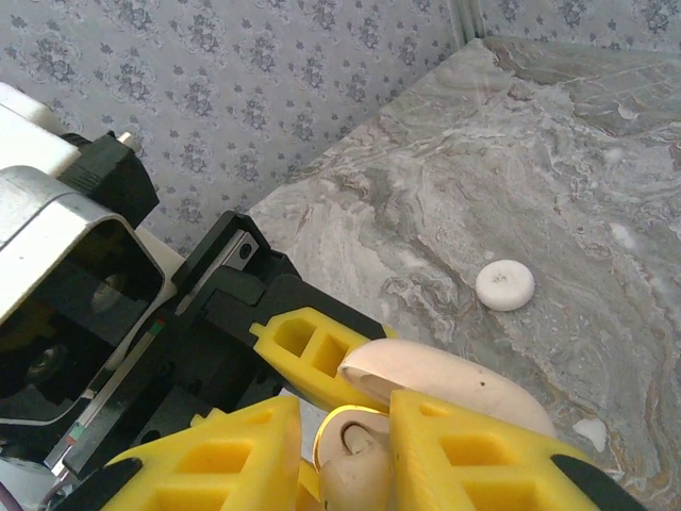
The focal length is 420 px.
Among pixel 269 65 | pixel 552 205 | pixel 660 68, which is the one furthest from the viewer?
pixel 269 65

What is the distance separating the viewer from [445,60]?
2.331 feet

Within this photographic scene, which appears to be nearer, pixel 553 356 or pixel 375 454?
pixel 375 454

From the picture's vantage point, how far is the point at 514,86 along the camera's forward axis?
1.899ft

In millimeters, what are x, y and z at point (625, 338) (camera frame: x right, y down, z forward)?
(214, 62, 311)

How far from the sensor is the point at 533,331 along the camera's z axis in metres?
0.344

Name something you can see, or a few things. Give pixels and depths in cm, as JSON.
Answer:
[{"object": "small white disc", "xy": [505, 285], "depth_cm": 35.9}]

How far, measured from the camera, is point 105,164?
9.0 cm

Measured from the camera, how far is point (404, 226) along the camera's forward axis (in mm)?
489

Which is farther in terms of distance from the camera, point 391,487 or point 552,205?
point 552,205

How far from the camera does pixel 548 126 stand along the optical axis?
498 millimetres

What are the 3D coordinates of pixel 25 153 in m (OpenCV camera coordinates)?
(-0.069, -0.022, 0.089)

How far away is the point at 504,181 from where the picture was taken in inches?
18.41

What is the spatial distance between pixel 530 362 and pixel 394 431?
284mm

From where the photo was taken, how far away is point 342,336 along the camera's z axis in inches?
4.80

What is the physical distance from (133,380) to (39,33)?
0.550m

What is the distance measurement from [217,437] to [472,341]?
1.056 ft

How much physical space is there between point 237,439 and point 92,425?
0.070 metres
